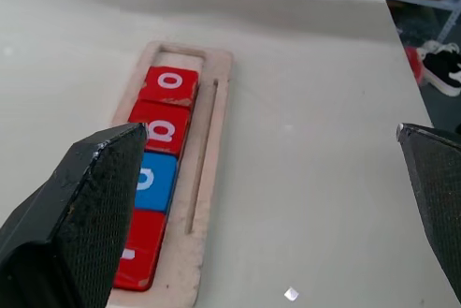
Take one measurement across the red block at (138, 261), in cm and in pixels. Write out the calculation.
Real span ≈ 3.2 cm
Endpoints: (131, 289), (151, 210)
Apparent span = √((151 - 131)² + (289 - 210)²) = 81 px
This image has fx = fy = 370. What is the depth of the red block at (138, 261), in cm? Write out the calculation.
Distance = focal length × real span / apparent span = 370 × 3.2 / 81 = 14.6 cm
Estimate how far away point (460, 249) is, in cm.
7.5
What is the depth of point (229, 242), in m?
0.17
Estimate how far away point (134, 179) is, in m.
0.09
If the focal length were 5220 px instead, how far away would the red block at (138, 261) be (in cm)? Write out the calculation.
Distance = focal length × real span / apparent span = 5220 × 3.2 / 81 = 206.2 cm
